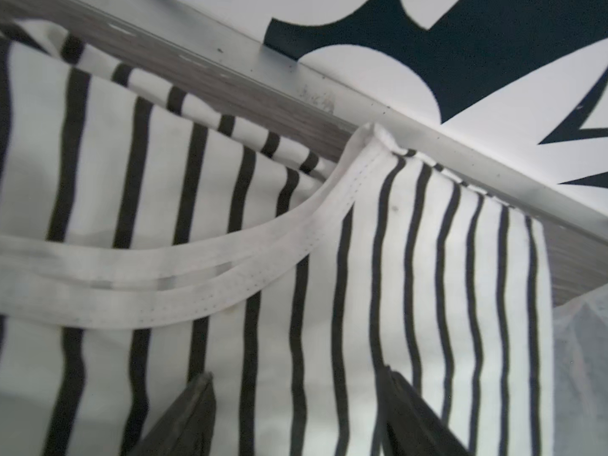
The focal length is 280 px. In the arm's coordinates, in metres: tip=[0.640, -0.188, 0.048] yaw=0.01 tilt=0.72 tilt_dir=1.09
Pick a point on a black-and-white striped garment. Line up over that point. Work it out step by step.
Black-and-white striped garment: at (118, 243)
Going straight down, the gripper lands at: (270, 377)
Error right in the picture ≈ -0.056 m
Error up in the picture ≈ 0.048 m
Picture right, in the arm's axes = (cos(yaw), sin(yaw)) = (cos(0.01), sin(0.01)) = (1.000, 0.010)
Picture up, in the arm's axes = (-sin(yaw), cos(yaw)) = (-0.010, 1.000)
Move = error right × picture right + error up × picture up = -0.056 × (1.000, 0.010) + 0.048 × (-0.010, 1.000) = (-0.056, 0.047) m
Target = tip + move = (0.640, -0.188) + (-0.056, 0.047) = (0.584, -0.141) m
Distance to move = √((-0.056)² + 0.047²) = 0.073 m
Lined up before the move (within 0.02 m)? 0.073 ≥ 0.02, so no
